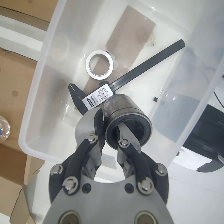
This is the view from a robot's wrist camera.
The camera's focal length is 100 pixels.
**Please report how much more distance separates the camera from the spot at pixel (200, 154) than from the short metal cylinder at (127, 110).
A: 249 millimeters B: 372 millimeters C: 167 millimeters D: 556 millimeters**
D

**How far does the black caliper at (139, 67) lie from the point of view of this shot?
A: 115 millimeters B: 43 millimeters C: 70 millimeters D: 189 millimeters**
D

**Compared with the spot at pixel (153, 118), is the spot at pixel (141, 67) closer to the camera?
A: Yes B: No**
A

